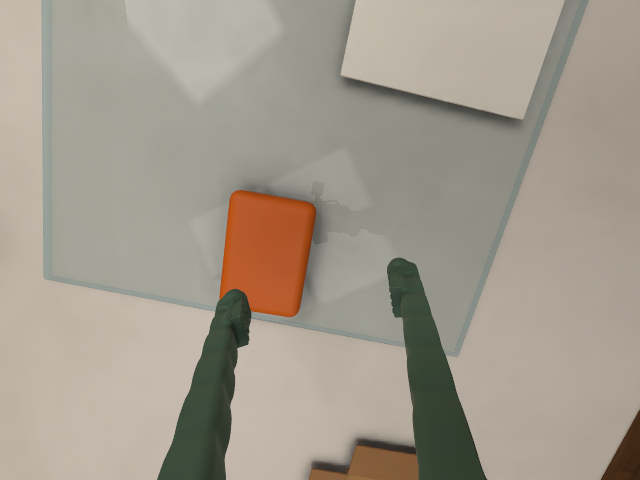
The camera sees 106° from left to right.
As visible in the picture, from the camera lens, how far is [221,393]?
0.082 m

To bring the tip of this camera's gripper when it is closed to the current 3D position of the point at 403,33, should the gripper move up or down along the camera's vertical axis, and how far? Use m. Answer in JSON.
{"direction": "up", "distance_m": 0.229}

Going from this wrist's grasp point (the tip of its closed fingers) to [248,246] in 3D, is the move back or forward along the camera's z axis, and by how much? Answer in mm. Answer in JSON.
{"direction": "forward", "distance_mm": 77}

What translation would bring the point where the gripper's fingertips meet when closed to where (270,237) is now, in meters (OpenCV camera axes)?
(-0.049, -0.037, 0.076)

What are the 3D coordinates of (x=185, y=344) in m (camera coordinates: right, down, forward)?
(-0.167, 0.130, 0.302)

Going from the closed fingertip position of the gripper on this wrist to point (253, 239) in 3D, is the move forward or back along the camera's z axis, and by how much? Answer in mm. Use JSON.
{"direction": "forward", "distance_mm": 76}

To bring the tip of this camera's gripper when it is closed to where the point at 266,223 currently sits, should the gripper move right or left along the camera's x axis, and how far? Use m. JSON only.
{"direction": "left", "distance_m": 0.052}

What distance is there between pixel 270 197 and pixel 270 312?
0.404 feet

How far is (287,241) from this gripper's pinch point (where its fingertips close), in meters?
0.089

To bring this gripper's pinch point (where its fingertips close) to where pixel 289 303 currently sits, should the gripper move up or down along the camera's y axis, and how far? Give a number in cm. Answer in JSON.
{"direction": "down", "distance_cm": 3.4}

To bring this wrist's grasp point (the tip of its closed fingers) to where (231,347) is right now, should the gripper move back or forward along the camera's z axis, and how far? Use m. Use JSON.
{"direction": "back", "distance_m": 0.057}

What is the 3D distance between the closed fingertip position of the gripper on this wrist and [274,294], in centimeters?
10.2

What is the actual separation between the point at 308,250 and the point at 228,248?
0.082 m

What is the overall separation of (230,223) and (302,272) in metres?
0.089

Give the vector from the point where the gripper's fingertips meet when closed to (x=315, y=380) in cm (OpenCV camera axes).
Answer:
(-0.4, 14.7, 14.4)

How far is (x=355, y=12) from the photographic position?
224 millimetres

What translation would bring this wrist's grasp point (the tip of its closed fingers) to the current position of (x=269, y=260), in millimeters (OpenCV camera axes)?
(-51, -13, 81)

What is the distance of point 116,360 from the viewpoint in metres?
0.305

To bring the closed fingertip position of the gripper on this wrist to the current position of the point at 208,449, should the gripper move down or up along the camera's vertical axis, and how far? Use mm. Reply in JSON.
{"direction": "down", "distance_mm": 20}

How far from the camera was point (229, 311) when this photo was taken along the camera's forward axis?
0.141 metres
